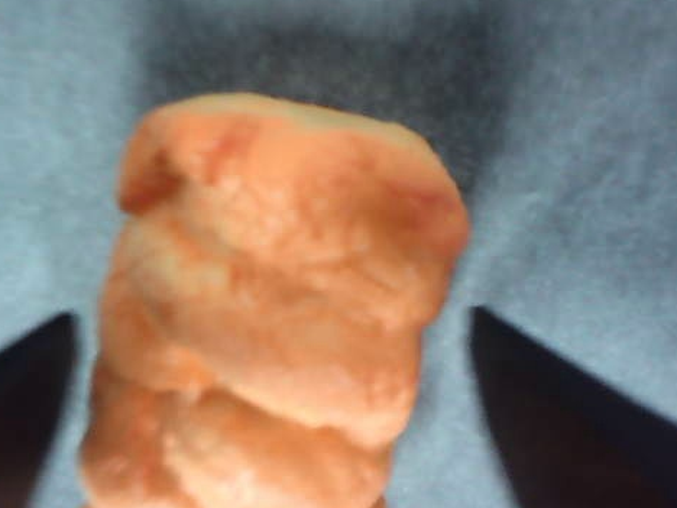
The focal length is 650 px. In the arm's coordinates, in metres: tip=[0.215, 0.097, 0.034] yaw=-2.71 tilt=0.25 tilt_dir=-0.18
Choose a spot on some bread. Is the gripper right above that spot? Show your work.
Bread: pixel (274, 322)
Spot straight below the gripper: (275, 329)
Offset right in the picture ≈ 0.006 m
Offset up in the picture ≈ 0.018 m
Picture right, in the arm's axes = (cos(yaw), sin(yaw)) = (cos(-2.71), sin(-2.71)) = (-0.908, -0.418)
Picture up, in the arm's axes = (-sin(yaw), cos(yaw)) = (0.418, -0.908)
Move = offset right × picture right + offset up × picture up = 0.006 × (-0.908, -0.418) + 0.018 × (0.418, -0.908) = (0.002, -0.019) m
Target = tip + move = (0.215, 0.097) + (0.002, -0.019) = (0.217, 0.078) m
Distance to move = √(0.002² + (-0.019)²) = 0.019 m
Lined up (within 0.02 m)? 0.019 < 0.02, so yes
